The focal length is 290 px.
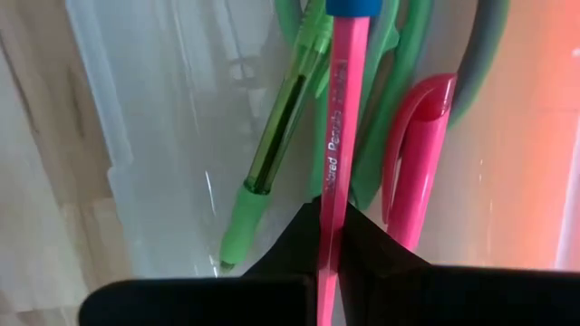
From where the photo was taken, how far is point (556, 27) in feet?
0.287

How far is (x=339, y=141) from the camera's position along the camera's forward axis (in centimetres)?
7.2

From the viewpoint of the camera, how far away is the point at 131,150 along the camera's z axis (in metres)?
0.112

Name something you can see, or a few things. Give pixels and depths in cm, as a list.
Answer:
- pink pen (417, 158): 9.7 cm
- green pen (273, 154): 9.8 cm
- pink pencil (340, 136): 7.1 cm

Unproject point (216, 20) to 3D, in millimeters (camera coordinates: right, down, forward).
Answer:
(-26, -48, 97)

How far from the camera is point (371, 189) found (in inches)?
4.21

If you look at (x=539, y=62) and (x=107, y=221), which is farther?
(x=107, y=221)

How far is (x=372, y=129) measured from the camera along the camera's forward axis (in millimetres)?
99

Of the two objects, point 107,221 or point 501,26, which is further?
point 107,221

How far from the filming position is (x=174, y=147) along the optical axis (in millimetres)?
112

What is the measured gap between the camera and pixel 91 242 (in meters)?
0.122

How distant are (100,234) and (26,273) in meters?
0.038

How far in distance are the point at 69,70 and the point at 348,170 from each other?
10.5 cm

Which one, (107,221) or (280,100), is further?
(107,221)

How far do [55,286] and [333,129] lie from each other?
0.141 meters

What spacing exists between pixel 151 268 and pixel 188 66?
0.087m

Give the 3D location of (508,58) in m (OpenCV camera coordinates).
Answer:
(0.071, -0.035, 0.096)

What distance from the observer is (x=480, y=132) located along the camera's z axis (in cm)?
10.7
